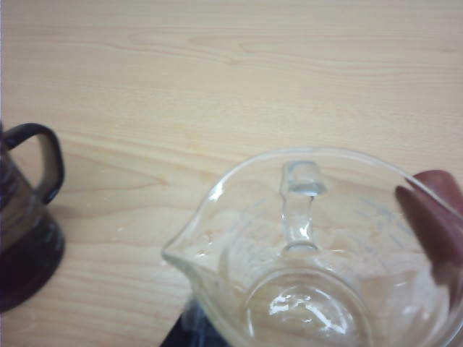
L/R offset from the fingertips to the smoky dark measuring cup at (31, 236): left by 72 mm
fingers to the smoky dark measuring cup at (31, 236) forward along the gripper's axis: 33 mm
